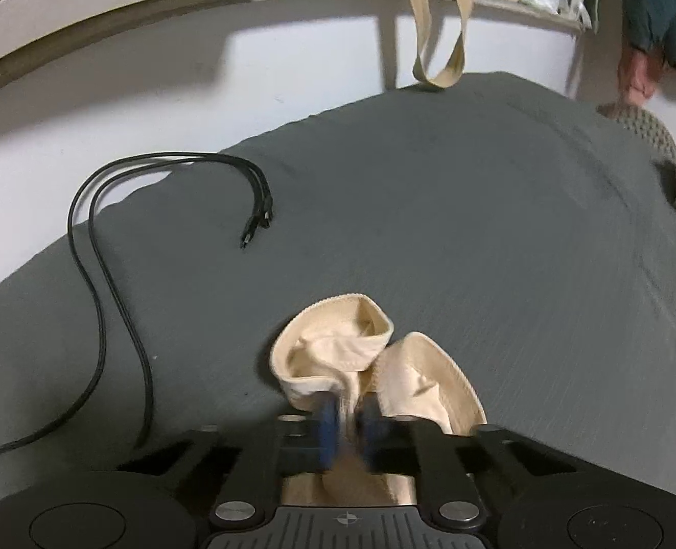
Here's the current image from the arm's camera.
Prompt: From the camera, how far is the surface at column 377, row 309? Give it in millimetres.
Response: Looks like 177 mm.

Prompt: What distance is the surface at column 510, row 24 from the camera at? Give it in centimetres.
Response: Depth: 59.3 cm.

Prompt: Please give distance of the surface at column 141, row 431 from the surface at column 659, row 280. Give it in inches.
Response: Looks like 15.3 in.

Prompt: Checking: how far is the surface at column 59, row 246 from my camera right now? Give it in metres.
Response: Maybe 0.237 m.

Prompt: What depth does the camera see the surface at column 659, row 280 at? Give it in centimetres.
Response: Maybe 23.4 cm.

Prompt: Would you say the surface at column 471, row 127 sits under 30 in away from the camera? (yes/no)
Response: Yes

